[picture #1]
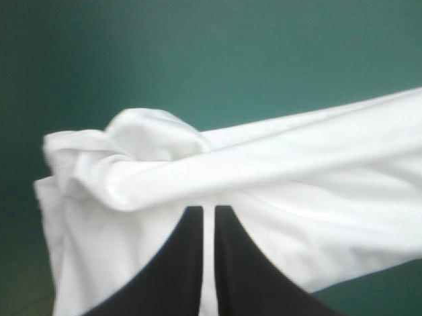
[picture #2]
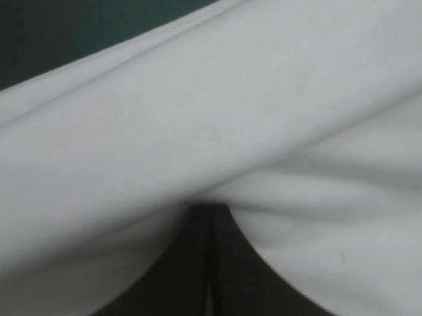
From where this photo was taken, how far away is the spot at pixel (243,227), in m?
0.123 m

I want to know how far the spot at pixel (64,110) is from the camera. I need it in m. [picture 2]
0.102 m

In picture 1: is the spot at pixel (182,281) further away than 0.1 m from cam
no

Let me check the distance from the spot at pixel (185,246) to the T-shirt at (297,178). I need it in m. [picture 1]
0.224 m

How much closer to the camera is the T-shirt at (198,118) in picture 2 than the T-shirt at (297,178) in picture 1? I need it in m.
0.193 m

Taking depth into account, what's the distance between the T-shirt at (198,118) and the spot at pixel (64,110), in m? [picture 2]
0.041 m

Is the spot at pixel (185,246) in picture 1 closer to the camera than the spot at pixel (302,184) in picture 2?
yes

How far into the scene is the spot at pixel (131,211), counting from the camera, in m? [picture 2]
0.108 m

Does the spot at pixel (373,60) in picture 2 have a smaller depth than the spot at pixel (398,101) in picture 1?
yes

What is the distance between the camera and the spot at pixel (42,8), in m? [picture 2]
0.110 m

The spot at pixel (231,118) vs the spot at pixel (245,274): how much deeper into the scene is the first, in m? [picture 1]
0.231 m

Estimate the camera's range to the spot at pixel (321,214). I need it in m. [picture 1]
0.302 m

